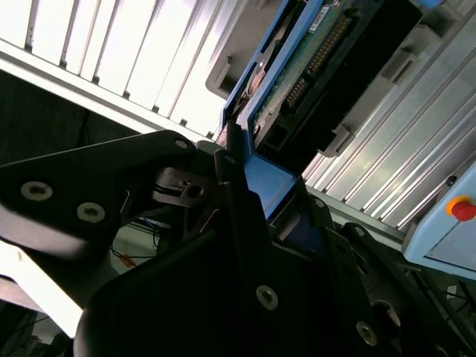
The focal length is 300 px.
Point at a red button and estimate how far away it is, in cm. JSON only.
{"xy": [463, 210], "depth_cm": 41.1}
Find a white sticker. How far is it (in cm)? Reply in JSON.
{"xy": [320, 18], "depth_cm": 13.0}
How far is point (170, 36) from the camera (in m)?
0.341
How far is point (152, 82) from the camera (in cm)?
36.9
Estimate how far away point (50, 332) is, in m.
1.724
